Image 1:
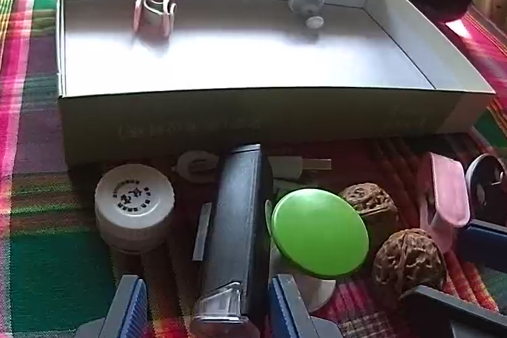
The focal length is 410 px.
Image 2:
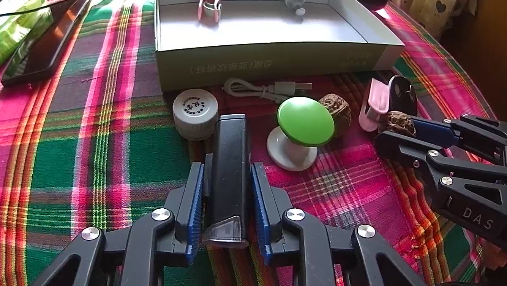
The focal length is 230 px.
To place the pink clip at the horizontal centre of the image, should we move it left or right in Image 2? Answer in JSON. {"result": "left"}
